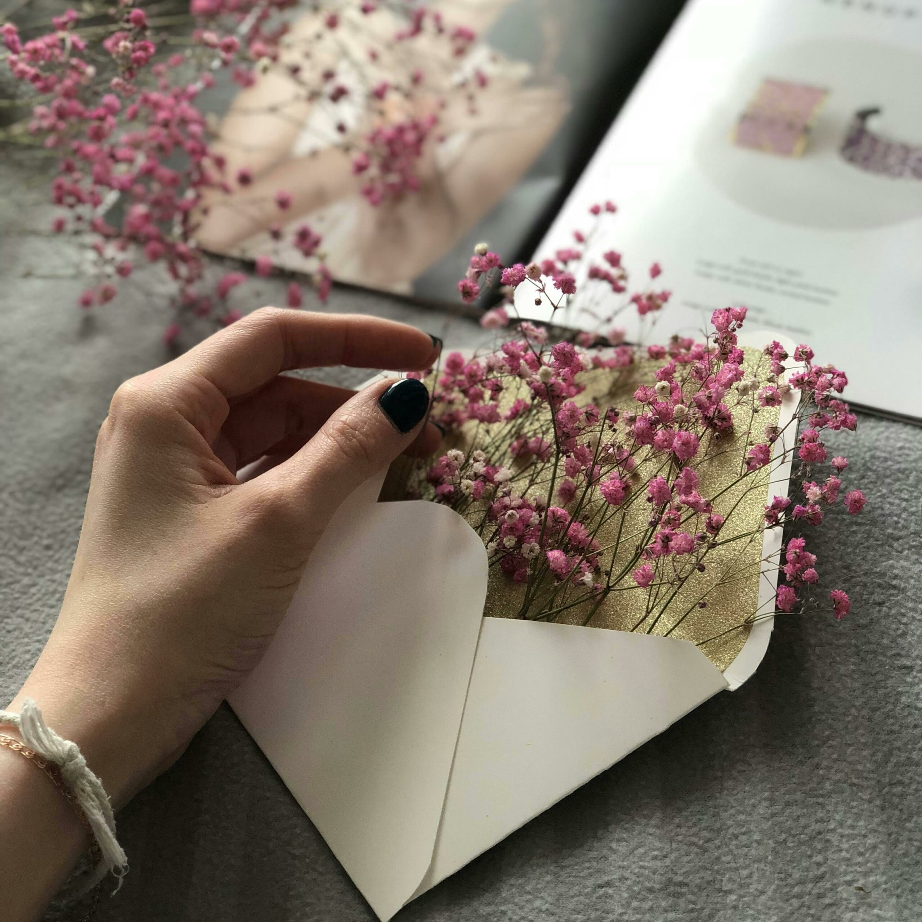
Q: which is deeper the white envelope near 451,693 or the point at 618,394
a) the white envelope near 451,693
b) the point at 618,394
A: b
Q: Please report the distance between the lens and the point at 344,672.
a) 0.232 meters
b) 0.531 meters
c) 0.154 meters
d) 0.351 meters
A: d
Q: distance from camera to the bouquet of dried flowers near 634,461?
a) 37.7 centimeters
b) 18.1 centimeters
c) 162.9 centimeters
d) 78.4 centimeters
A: a
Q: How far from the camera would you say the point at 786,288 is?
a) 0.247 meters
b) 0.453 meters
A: b
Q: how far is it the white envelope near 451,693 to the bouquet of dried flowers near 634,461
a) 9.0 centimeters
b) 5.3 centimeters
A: a
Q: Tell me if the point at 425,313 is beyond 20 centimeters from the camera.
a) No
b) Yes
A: b
